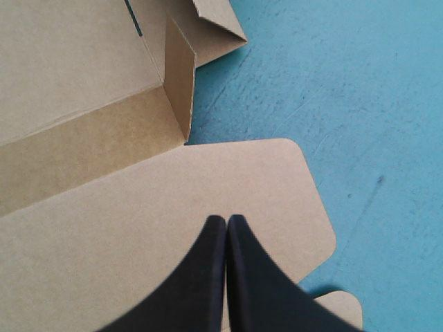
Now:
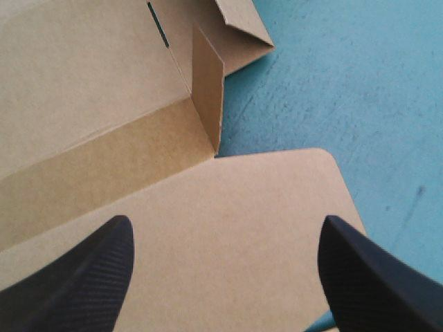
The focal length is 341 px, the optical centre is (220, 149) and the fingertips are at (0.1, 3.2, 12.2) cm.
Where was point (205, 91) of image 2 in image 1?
[177, 81]
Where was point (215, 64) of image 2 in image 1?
[187, 55]
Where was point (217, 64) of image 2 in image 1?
[189, 55]
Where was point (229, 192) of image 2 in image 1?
[198, 178]
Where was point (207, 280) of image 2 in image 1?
[173, 261]
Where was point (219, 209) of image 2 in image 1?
[188, 195]
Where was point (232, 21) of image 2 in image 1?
[206, 14]
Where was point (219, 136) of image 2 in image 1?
[189, 124]
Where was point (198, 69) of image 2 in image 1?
[170, 59]
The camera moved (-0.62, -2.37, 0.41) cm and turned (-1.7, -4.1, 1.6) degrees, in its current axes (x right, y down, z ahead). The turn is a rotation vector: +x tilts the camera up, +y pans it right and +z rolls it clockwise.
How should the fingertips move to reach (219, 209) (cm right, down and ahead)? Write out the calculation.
In image 1: (188, 195)
Lens distortion: small
Corrected for the turn = (188, 195) rotated by (1.7, 4.1, -1.6) degrees = (214, 185)
Parallax in y = 185 − 209 = -24 px
Pixels from centre = 185 − 149 = 36 px
Depth = (focal length × move down − pixels from centre × move ahead) / parallax = (341 × (-2.37) − 36 × 0.41) / (-24) = (-808.17 − 14.76) / (-24) = -822.93 / (-24) = 34.3 cm
Right of the camera = (x − centre x) × depth / focal length = (219 − 220) × 34.3 / 341 = -0.1 cm
Down from the camera = (y − centre y) × depth / focal length = (209 − 149) × 34.3 / 341 = 6.0 cm
From the fingertips = (right, down, depth) − fingertips = (-0.1, 6.0, 34.3) − (0.1, 3.2, 12.2) = (-0.2, 2.8, 22.1) cm
Between the fingers? no
